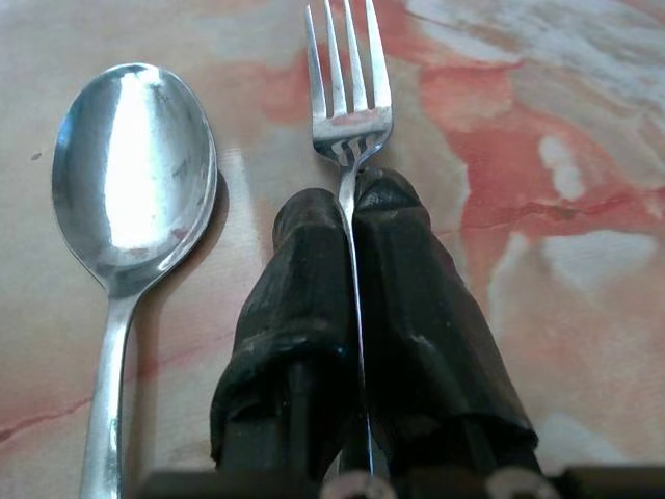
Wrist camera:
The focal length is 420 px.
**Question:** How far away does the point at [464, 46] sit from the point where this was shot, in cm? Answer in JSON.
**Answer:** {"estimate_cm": 16.2}

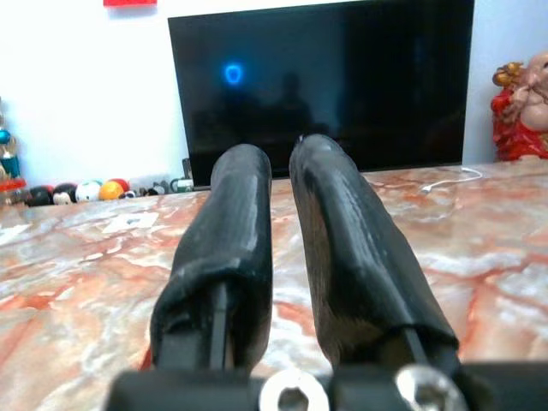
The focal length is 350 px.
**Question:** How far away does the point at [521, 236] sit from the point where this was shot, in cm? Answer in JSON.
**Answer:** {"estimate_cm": 51.2}

